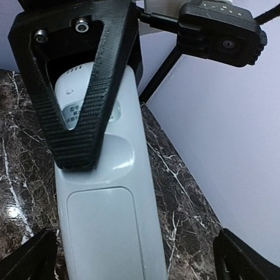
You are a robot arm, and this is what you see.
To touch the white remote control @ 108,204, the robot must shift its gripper 1.1 centimetres to the left, 3.4 centimetres up and 0.7 centimetres back.
